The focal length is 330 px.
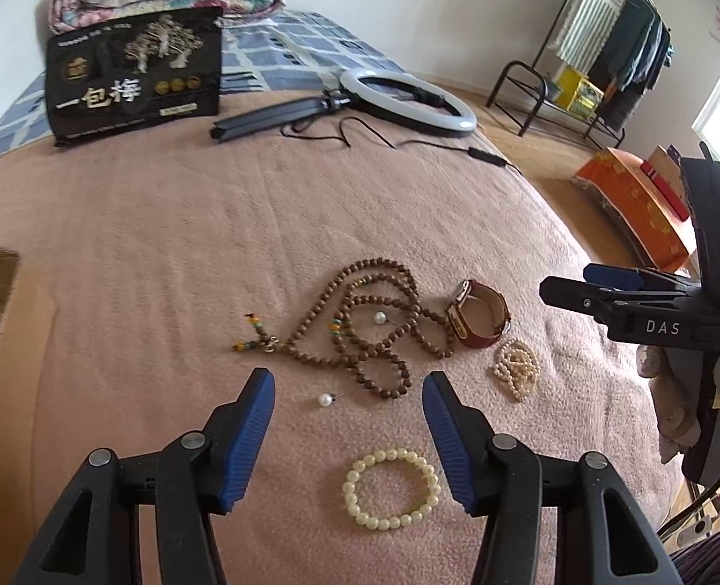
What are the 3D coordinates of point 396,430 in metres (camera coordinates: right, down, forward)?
(0.024, 0.090, 0.204)

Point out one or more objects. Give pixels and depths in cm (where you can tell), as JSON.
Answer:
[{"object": "orange box", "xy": [635, 201]}, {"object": "red-strap watch", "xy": [479, 314], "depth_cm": 27.9}, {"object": "small pearl necklace", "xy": [517, 367]}, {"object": "cream bead bracelet", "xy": [391, 483]}, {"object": "pink blanket", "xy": [184, 255], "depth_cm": 23.5}, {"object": "pearl stud", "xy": [327, 400], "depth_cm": 20.0}]

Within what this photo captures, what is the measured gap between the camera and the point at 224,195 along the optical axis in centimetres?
28.1

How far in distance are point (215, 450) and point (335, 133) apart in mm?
399

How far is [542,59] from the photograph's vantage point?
140.1cm

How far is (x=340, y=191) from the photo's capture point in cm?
32.4

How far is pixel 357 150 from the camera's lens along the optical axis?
378mm

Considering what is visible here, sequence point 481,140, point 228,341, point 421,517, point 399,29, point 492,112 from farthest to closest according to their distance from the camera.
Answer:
point 492,112 → point 399,29 → point 481,140 → point 228,341 → point 421,517

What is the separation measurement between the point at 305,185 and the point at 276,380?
0.655 ft

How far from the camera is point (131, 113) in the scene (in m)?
0.28

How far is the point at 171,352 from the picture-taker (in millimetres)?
191

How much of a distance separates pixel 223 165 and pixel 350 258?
0.17 metres

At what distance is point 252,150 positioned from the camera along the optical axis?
330 mm

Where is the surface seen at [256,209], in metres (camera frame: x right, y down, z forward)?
(-0.092, -0.075, 0.281)

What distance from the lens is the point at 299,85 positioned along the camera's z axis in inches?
19.20

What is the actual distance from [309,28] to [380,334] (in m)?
1.09

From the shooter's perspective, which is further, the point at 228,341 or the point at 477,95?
the point at 477,95

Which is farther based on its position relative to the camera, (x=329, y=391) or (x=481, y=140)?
(x=481, y=140)
